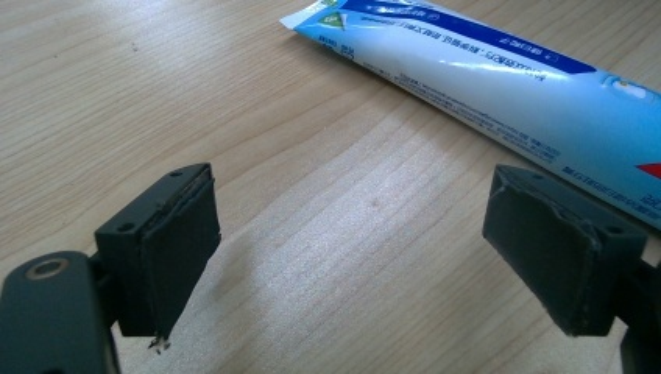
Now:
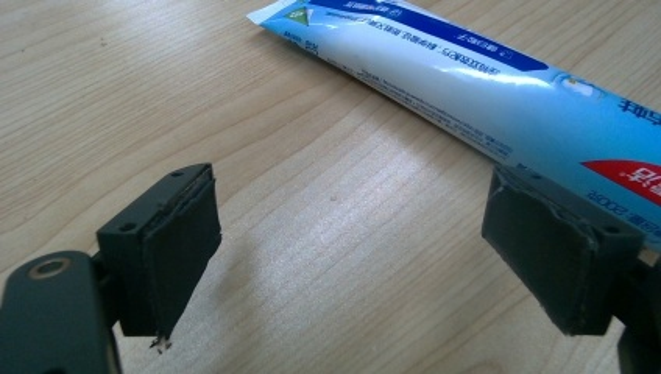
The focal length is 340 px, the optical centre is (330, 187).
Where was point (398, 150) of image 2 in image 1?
[437, 154]
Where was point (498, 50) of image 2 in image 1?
[542, 53]
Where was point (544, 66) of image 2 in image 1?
[592, 69]
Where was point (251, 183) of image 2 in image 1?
[291, 187]
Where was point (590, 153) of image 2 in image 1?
[645, 156]
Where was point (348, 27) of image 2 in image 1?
[385, 31]
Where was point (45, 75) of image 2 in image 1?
[79, 80]
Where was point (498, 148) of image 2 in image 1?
[543, 152]
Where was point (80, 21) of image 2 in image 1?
[111, 26]
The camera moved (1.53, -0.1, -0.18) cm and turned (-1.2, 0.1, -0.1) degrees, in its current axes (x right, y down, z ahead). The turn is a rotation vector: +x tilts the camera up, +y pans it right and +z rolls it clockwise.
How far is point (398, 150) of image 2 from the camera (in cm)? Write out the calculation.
Same point in image 1: (437, 154)
Lens distortion: small
Without the rotation = (437, 154) rotated by (1.2, -0.1, 0.1) degrees = (437, 147)
Parallax in x = 437 - 398 = 39 px
Pixels from centre = 437 - 330 = 107 px
Depth = (focal length * move right - pixels from centre * move ahead) / parallax = (340 * 1.53 - 107 * (-0.18)) / 39 = (520.2 - (-19.26)) / 39 = 539.46 / 39 = 13.8 cm
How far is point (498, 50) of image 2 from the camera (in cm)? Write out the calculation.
Same point in image 1: (542, 53)
Lens distortion: small
Without the rotation = (542, 53) rotated by (1.2, -0.1, 0.1) degrees = (543, 45)
Parallax in x = 543 - 498 = 45 px
Pixels from centre = 543 - 330 = 213 px
Depth = (focal length * move right - pixels from centre * move ahead) / parallax = (340 * 1.53 - 213 * (-0.18)) / 45 = (520.2 - (-38.34)) / 45 = 558.54 / 45 = 12.4 cm
